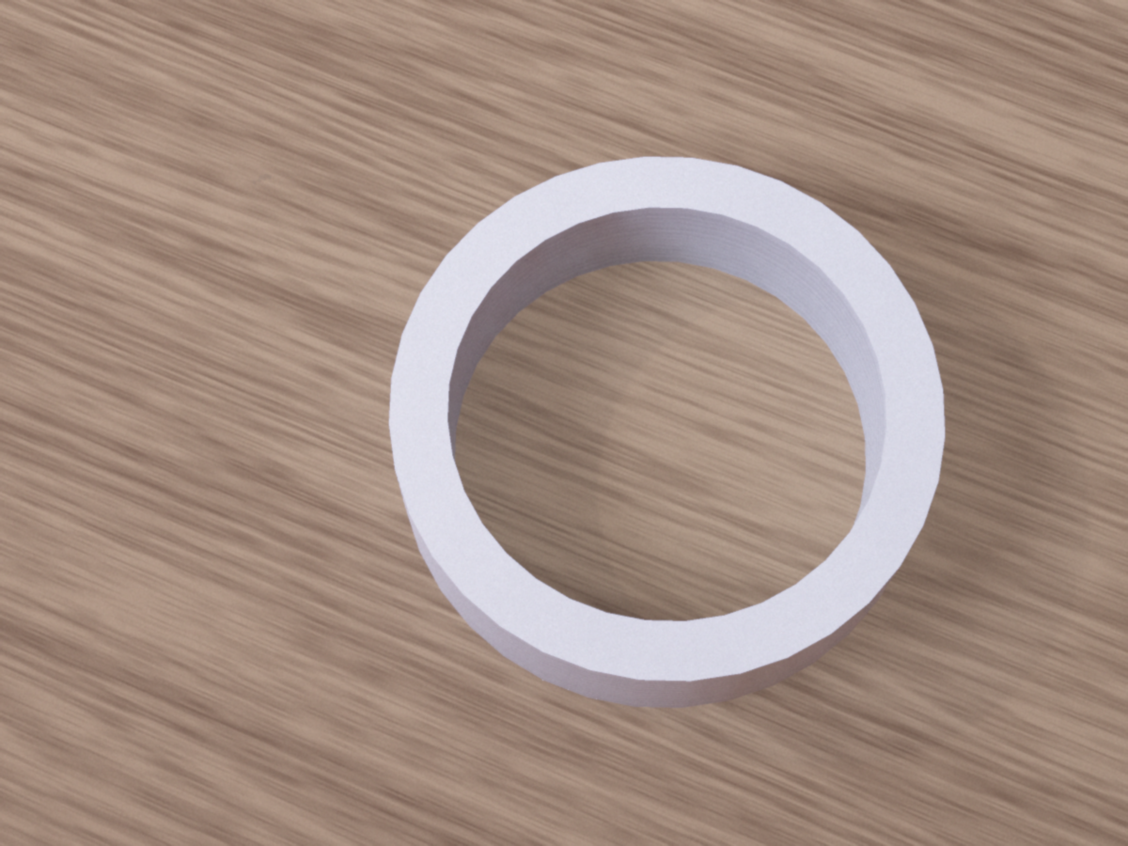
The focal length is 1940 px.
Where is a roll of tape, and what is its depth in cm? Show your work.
Position in the image: (727, 240)
Endpoints: (518, 665), (802, 192)
Apparent span = sqrt((802 - 518)^2 + (665 - 192)^2) = 552 px
Real span: about 9.8 cm
Depth = focal length * real span / apparent span = 1940 * 9.8 / 552 = 34.4 cm
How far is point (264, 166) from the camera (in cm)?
37.6
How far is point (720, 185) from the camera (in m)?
0.35
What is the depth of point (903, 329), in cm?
34.0
